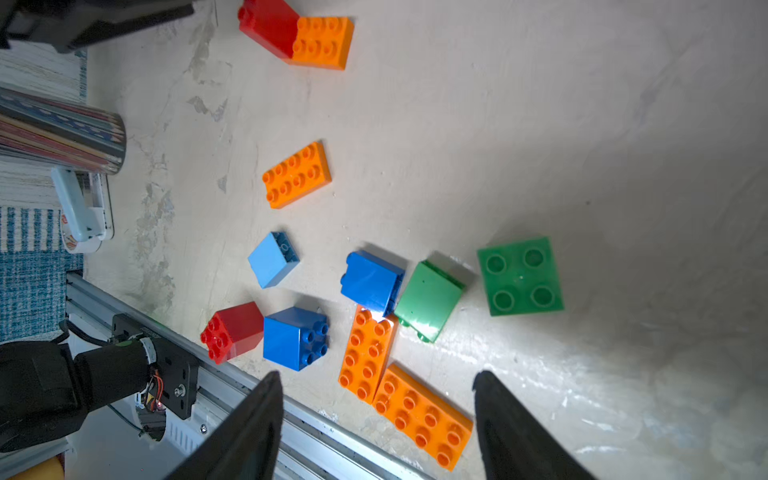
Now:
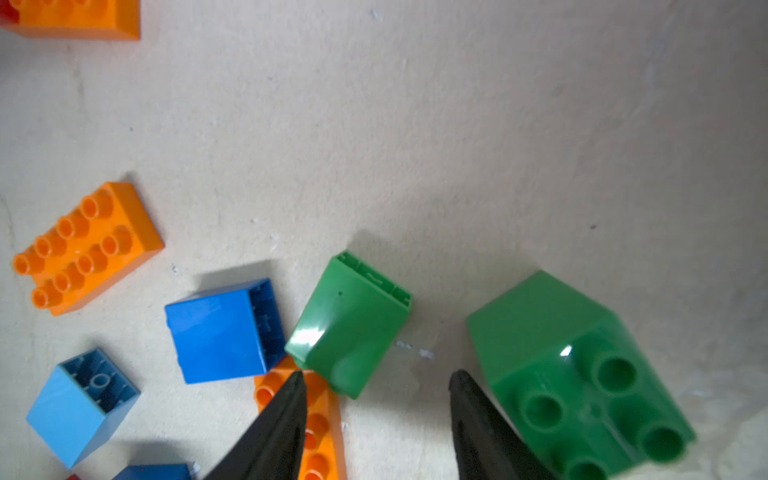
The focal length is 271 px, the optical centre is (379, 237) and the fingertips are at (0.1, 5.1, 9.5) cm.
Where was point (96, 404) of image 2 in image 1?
[283, 256]
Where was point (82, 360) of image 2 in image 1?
[278, 234]
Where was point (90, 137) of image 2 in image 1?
[308, 118]
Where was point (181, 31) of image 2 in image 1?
[366, 67]
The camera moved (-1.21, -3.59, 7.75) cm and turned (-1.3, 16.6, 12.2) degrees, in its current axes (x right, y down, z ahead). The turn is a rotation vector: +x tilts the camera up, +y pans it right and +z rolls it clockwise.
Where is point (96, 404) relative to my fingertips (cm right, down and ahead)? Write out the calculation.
In image 1: (283, 256)
Lens distortion: small
Corrected for the turn = (283, 256) rotated by (1.3, -16.6, -12.2) degrees = (189, 285)
Shift in y = 285 − 404 = -119 px
Pixels from centre = 285 − 237 = 48 px
Depth = (focal length × move down − pixels from centre × move ahead) ÷ shift = (271 × (-3.59) − 48 × 7.75) ÷ (-119) = (-972.89 − 372) ÷ (-119) = -1344.89 ÷ (-119) = 11.3 cm
Right of the camera ≈ -11.9 cm
Down from the camera ≈ 6.5 cm
Offset = (right, down, depth) − fingertips = (-11.9, 6.5, 11.3) − (0.1, 5.1, 9.5) = (-12.0, 1.4, 1.8) cm
Would the fingertips close on that exact spot? no
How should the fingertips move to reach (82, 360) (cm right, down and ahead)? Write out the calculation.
In image 1: (278, 234)
Lens distortion: small, but non-square pixels can throw off triangulation
Depth by eye ≈ 12.9 cm
Right of the camera ≈ -14.2 cm
Down from the camera ≈ 5.5 cm
Offset = (right, down, depth) − fingertips = (-14.2, 5.5, 12.9) − (0.1, 5.1, 9.5) = (-14.3, 0.4, 3.4) cm
Would the fingertips close on that exact spot? no
